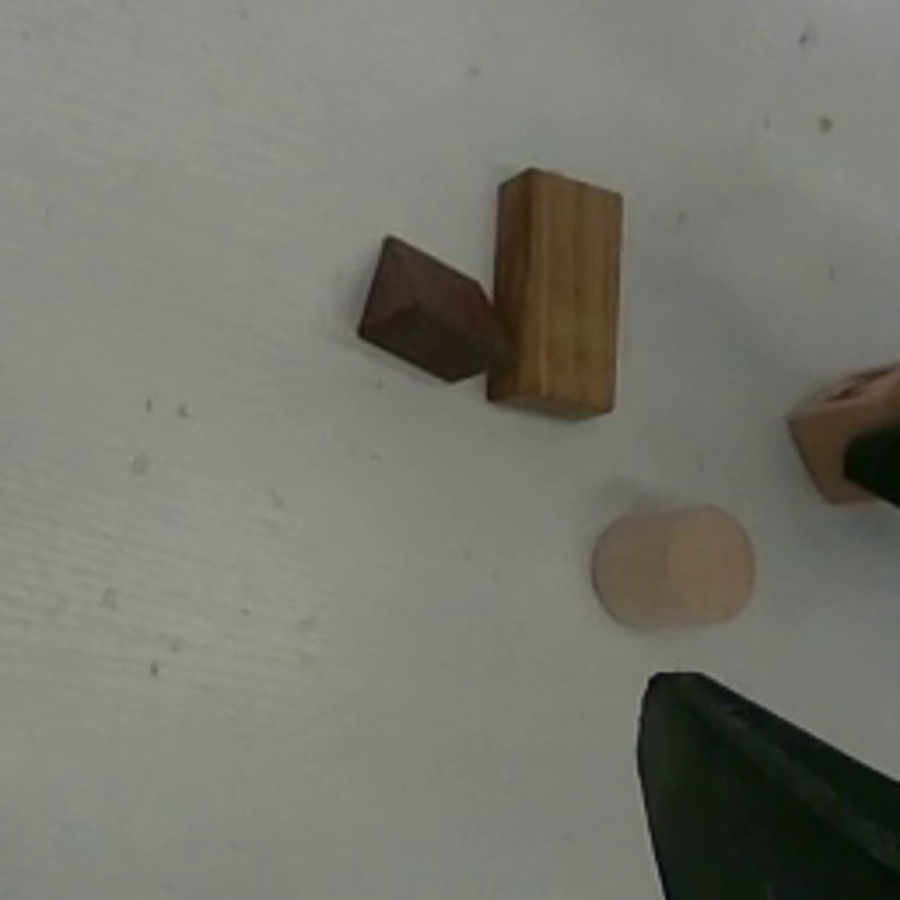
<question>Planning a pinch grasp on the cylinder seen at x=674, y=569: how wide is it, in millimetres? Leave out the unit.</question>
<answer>40</answer>
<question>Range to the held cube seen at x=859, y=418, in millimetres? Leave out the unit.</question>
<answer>374</answer>
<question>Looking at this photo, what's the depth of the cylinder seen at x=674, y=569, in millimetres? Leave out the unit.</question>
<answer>333</answer>
